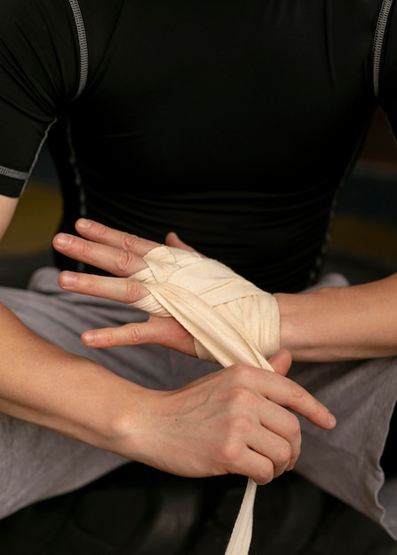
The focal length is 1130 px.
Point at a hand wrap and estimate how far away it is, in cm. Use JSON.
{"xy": [211, 307], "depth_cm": 86.7}
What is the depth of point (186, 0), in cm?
92.4
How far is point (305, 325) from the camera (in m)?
0.907
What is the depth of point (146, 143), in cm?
96.0
